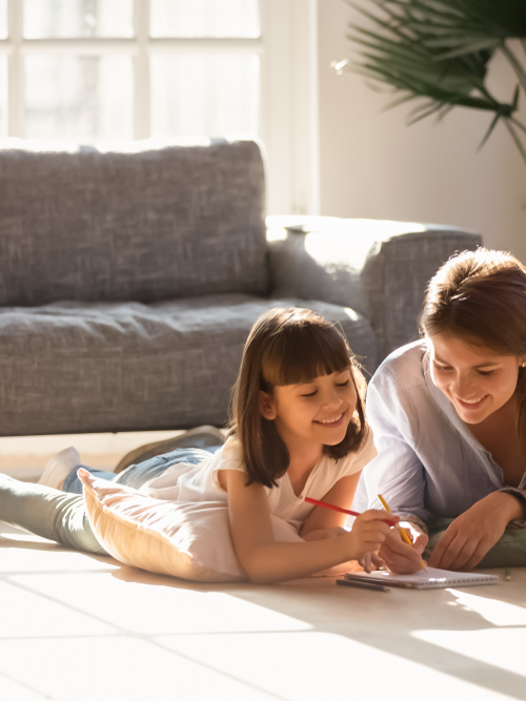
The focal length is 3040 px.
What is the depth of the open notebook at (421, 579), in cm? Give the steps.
Endpoints: (363, 582), (493, 575)
Real span ≈ 19.2 cm
Span in pixels = √((493 − 363)² + (582 − 575)²) = 130 px
Distance = focal length × real span / span in pixels = 3040 × 19.2 / 130 = 449.0 cm
